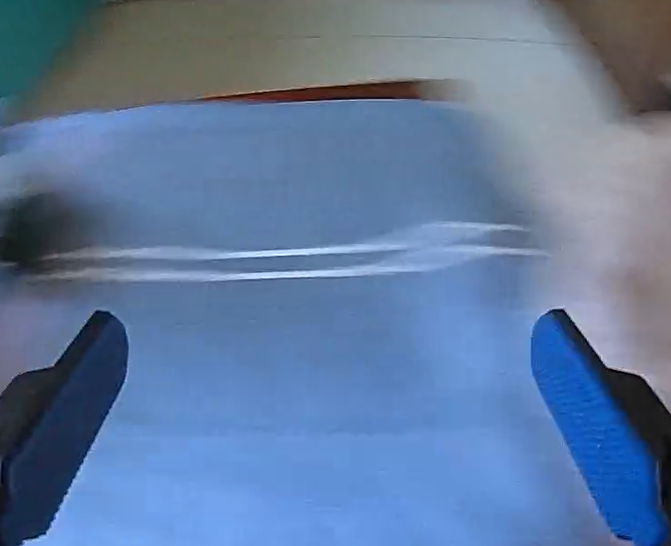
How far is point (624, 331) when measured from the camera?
0.592ft

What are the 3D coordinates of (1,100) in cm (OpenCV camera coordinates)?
(-68.2, -32.2, 94.5)

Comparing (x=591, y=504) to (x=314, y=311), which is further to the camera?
(x=314, y=311)

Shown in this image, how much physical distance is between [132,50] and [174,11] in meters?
0.22

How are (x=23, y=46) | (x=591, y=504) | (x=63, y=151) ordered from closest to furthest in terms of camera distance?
(x=591, y=504), (x=63, y=151), (x=23, y=46)

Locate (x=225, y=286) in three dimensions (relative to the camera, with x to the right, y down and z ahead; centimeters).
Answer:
(-5.0, 0.7, 25.0)

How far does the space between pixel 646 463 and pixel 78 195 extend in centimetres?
29.5

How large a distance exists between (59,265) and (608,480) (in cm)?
26.0

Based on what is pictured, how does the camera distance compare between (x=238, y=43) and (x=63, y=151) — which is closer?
(x=63, y=151)

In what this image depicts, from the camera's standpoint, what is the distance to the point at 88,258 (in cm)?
26.2

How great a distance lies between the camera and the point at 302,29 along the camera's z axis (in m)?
1.28

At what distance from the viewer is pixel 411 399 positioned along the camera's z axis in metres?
0.21

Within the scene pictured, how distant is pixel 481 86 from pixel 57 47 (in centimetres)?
101.1

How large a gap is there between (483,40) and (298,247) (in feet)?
3.94

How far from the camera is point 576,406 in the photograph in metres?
0.09

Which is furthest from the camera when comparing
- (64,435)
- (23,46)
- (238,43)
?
(238,43)

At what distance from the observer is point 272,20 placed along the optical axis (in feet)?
4.30

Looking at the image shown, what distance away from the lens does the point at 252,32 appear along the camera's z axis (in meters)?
1.27

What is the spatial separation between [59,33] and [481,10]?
43.91 inches

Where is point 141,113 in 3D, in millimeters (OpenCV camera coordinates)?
(-122, -96, 323)

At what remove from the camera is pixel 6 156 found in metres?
0.31

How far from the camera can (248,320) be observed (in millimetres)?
238

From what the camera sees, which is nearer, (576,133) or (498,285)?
(498,285)
